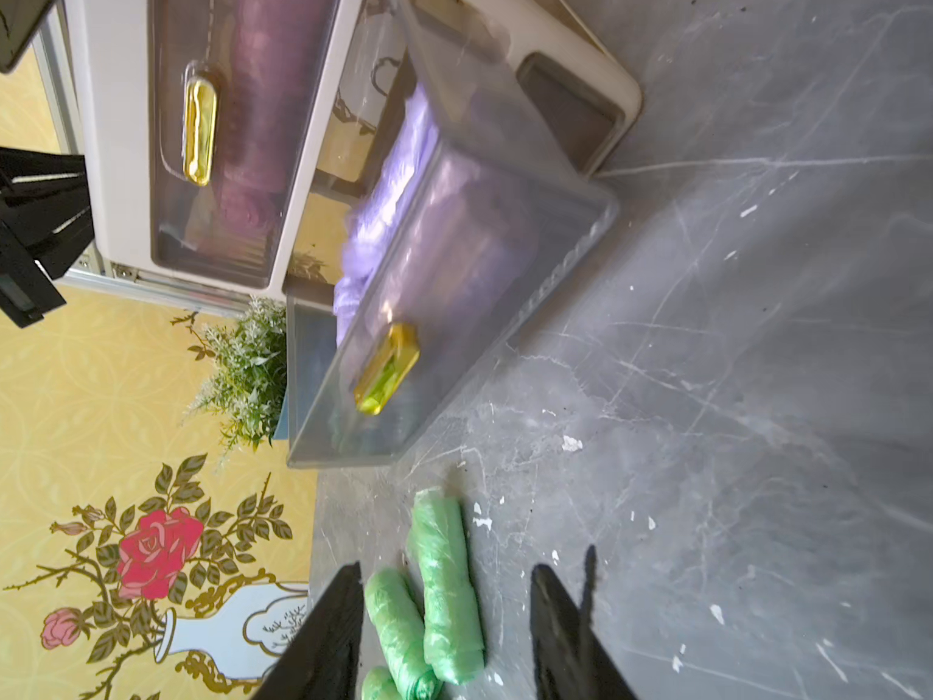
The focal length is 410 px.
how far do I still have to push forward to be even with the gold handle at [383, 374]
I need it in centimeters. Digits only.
9
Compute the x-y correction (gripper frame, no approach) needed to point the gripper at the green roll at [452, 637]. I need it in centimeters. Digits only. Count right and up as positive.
[1, -18]
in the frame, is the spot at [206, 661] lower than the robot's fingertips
yes
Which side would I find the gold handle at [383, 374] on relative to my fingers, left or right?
left
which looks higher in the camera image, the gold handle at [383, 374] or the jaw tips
the gold handle at [383, 374]
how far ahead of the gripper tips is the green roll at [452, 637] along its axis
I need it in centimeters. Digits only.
9
